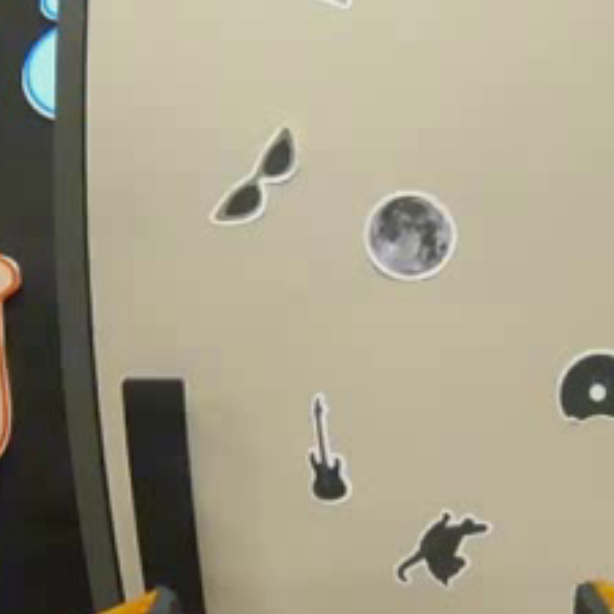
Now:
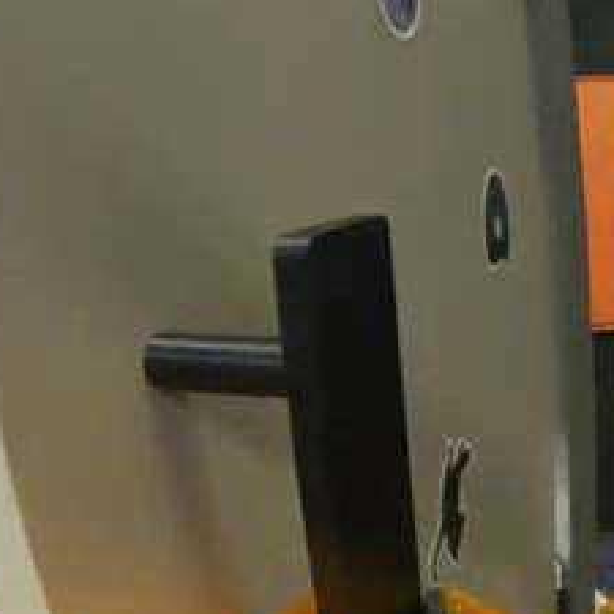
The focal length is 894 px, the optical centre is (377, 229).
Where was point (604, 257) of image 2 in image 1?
out of view
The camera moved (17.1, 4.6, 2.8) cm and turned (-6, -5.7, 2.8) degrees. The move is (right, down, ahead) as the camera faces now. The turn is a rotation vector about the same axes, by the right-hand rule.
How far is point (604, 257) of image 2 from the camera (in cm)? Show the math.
Same point in image 1: out of view, so can't triangulate
Depth: about 88.2 cm
